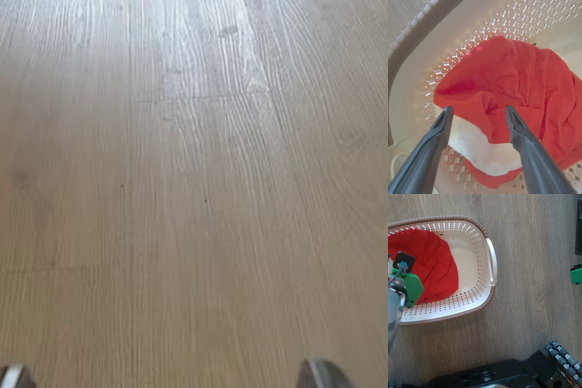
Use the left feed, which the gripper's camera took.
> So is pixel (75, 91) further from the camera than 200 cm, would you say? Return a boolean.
False
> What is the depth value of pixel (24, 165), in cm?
Around 75.2 cm
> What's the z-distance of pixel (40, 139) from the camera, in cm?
Around 78.9 cm
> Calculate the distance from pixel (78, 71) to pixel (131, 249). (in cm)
Around 36.2 cm
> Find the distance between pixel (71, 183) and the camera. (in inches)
Around 28.3 in
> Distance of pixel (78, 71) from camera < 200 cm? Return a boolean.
True
